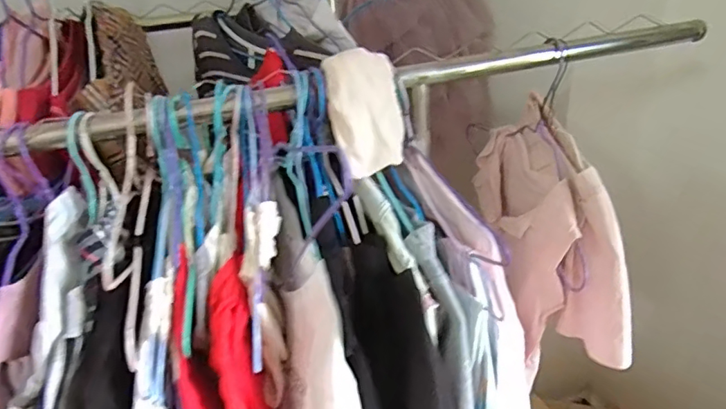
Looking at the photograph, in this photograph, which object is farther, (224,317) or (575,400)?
(575,400)

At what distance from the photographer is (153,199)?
0.578 metres

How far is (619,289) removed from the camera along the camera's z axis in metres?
0.609

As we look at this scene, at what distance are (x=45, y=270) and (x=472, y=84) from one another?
878mm

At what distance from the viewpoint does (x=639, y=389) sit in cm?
140.1

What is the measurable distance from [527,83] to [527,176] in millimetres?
462

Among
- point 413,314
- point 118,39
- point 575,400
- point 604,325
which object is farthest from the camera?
point 575,400

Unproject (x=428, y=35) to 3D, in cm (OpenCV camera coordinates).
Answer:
(13.5, -34.9, 107.3)

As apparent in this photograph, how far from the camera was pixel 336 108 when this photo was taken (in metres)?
0.558

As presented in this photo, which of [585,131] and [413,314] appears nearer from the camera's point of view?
[413,314]

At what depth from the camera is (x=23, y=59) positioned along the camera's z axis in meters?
0.726

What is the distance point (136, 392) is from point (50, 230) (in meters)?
0.192

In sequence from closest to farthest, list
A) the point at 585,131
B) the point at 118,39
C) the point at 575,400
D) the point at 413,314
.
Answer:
the point at 413,314, the point at 118,39, the point at 585,131, the point at 575,400

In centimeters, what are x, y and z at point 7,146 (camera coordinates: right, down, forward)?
(-34.6, -5.7, 51.9)

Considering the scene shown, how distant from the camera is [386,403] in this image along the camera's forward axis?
21.25 inches

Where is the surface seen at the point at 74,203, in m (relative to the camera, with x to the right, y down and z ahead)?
(-0.307, -0.002, 0.565)

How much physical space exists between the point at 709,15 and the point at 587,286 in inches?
29.76

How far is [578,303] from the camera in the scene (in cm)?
68.9

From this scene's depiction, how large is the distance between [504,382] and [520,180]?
29.3 cm

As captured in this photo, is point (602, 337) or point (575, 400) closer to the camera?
point (602, 337)

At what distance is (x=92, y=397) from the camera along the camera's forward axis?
50.1cm

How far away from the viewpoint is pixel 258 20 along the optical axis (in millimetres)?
903

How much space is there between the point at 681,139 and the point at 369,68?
917 millimetres
